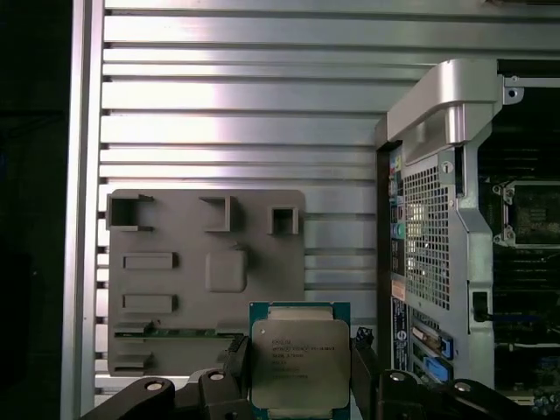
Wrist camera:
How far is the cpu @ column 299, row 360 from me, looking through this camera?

about 0.149 meters

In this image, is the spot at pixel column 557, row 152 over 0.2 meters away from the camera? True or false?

true

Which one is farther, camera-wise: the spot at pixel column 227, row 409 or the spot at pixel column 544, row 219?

the spot at pixel column 544, row 219

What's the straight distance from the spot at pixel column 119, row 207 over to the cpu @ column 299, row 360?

about 0.289 meters

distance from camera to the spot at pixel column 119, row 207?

about 0.366 meters

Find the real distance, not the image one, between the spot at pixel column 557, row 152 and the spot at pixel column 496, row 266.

about 0.146 meters

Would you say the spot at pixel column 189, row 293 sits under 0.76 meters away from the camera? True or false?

true

